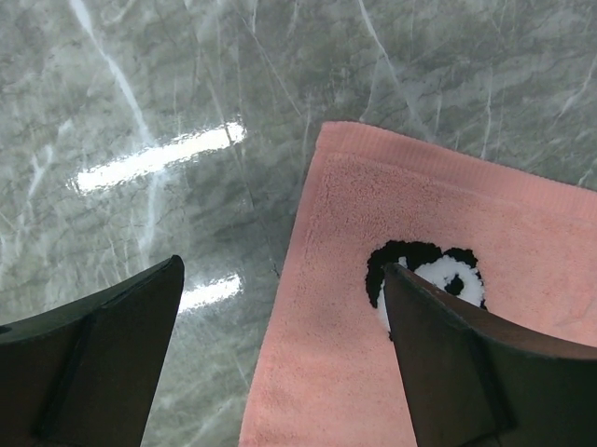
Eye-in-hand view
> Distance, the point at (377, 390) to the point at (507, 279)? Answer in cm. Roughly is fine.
about 9 cm
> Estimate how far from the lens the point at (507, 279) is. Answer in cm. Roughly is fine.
about 19 cm
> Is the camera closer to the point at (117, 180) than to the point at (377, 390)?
yes
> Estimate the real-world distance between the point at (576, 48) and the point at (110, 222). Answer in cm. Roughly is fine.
about 23 cm
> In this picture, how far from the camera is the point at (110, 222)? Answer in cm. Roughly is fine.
about 18 cm
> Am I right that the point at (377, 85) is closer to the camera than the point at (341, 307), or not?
yes
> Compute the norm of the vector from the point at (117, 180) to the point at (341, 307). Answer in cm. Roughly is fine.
about 13 cm
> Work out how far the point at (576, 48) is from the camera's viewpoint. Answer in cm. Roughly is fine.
about 16 cm
